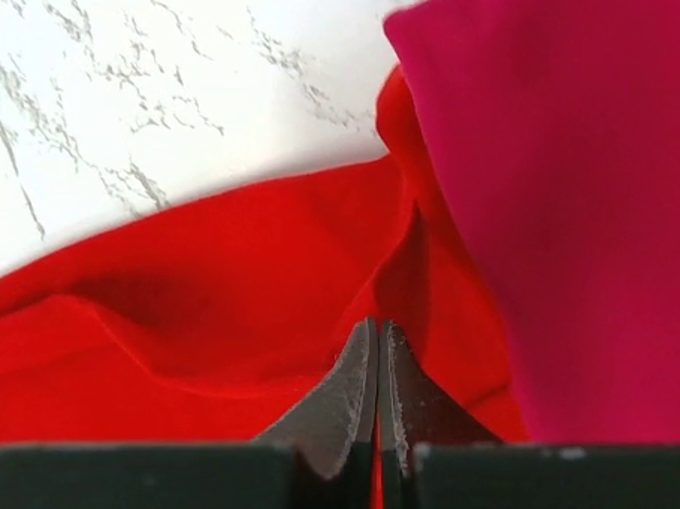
[request] Could you estimate how far pixel 50,390 is from the camera in centimetres?
[reply] 33.9
[request] Could you estimate how far pixel 422,476 is from the camera in centimetres?
[reply] 3.3
[request] Could you estimate how far pixel 377,381 is from the camera in centimetres?
[reply] 10.7
[request] Could you estimate how far pixel 585,3 is from the camera in centimetres?
[reply] 11.0
[request] Could you estimate how far pixel 109,69 is from the camera in centimetres?
[reply] 29.7
[request] Could you estimate how far pixel 227,9 is from the camera in centimetres?
[reply] 26.8
